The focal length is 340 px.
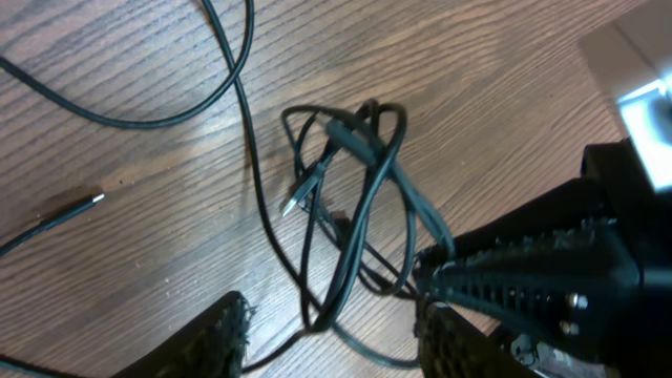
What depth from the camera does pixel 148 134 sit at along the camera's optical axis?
0.225 metres

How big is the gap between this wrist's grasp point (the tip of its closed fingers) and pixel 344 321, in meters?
0.246

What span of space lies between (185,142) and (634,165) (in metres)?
0.245

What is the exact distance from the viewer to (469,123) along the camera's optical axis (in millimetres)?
340

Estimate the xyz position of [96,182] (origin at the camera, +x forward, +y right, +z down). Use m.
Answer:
(0.217, -0.155, -0.005)

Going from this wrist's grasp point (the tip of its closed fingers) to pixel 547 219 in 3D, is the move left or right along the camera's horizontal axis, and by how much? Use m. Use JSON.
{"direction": "right", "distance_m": 0.084}

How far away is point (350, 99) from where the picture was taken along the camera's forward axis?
280mm

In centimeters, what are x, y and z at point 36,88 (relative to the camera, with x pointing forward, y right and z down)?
(19.4, -17.3, -5.8)

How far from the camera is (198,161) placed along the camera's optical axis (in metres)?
0.241

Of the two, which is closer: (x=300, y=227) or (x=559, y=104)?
(x=300, y=227)

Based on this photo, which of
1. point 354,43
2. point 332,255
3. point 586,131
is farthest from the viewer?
point 586,131

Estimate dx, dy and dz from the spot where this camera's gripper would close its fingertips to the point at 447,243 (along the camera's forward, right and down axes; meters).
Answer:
(0.058, 0.051, -0.010)

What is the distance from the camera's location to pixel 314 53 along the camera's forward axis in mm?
261

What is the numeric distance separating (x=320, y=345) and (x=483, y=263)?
0.225 metres

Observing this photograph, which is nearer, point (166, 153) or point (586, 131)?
point (166, 153)

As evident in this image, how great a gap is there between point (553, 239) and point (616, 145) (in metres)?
0.053

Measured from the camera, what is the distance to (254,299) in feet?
0.918

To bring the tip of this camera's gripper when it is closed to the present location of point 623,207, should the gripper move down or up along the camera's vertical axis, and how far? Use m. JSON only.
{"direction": "up", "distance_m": 0.027}

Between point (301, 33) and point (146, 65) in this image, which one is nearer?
point (146, 65)

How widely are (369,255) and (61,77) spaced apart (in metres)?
0.262

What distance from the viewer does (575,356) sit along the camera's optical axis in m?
0.139

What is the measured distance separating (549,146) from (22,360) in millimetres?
514

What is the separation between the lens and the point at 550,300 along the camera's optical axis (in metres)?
0.138

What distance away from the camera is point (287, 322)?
0.297 metres

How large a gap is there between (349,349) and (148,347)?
0.176 m

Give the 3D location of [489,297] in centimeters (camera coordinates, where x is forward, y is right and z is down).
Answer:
(14.6, 6.6, 4.7)

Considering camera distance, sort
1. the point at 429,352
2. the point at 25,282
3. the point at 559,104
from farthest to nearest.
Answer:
the point at 559,104, the point at 25,282, the point at 429,352
